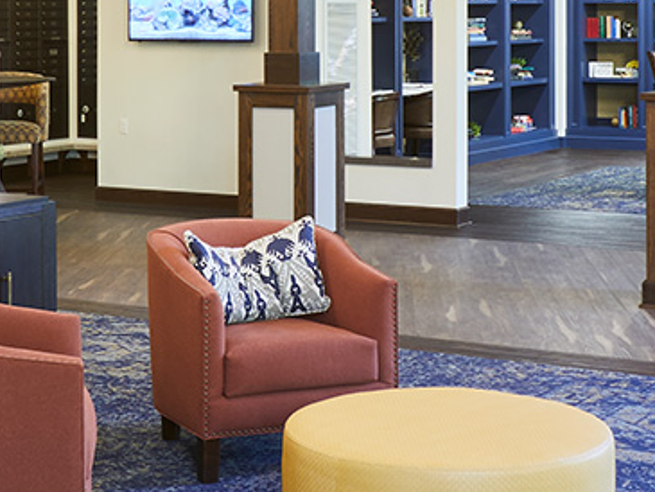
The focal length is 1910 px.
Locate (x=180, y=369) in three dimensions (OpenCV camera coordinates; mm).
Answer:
(-427, 352, 5469)

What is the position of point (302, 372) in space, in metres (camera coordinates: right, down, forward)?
(-0.08, 0.36, 5.45)

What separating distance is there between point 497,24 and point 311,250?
10.7 m

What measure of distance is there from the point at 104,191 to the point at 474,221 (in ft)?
9.38

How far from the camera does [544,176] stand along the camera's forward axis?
1493cm

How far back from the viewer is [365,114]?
12.9 meters

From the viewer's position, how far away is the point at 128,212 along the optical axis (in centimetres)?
1309

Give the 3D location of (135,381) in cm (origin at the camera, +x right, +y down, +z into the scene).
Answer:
(-69, 49, 682)

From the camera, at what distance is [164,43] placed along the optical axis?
13079 millimetres

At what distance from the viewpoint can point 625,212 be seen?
41.1ft

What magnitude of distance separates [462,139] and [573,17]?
586 cm

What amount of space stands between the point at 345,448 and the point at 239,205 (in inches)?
233

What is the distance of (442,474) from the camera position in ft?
13.6

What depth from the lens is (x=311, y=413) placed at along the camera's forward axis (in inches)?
183

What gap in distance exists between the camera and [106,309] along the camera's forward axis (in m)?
8.65

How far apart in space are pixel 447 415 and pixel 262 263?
4.53 ft

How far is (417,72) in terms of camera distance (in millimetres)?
14664
